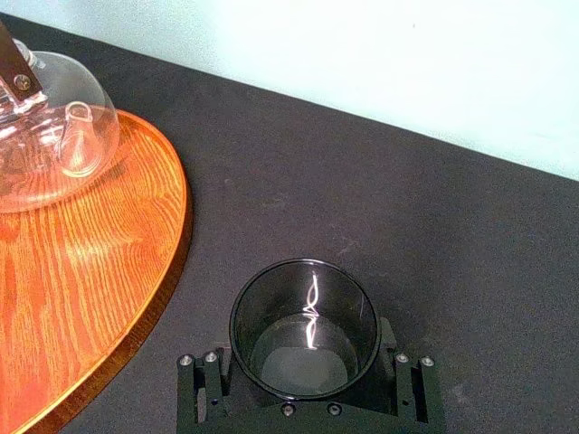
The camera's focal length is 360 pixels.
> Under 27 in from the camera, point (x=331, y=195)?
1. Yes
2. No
1.
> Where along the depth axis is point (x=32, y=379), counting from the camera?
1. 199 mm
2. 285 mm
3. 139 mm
1.
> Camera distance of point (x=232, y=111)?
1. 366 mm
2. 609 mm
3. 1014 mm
1.
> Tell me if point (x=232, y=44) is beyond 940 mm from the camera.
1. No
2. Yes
1.
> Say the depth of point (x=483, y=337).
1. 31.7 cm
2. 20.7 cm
2.
